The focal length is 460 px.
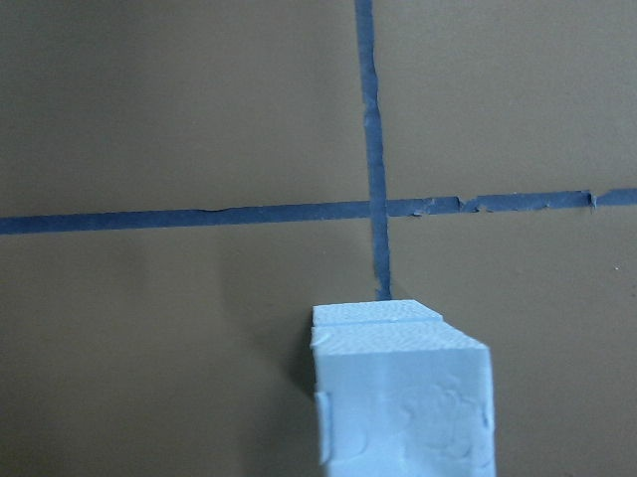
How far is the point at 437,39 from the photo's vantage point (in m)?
0.271

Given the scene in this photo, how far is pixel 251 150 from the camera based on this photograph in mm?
270

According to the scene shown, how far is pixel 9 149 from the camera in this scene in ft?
0.874

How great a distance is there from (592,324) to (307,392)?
17.4cm

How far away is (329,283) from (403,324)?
2.78 inches

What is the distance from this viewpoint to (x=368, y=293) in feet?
0.893

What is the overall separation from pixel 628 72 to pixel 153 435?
35.3 centimetres

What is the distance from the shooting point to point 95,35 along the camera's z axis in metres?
0.267

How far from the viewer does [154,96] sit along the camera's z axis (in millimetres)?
268

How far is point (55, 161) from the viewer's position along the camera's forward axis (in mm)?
267

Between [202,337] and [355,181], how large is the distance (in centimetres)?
12.8

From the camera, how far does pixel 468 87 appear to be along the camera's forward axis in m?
0.272

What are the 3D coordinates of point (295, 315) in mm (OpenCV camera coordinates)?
(-14, 44, 271)

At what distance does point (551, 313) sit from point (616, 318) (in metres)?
0.040

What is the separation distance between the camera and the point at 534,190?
273 millimetres

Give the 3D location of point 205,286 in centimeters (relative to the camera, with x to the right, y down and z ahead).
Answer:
(-6.6, 2.7, 27.0)

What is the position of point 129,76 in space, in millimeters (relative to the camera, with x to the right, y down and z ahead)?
(-109, -96, 268)

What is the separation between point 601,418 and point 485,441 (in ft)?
0.519
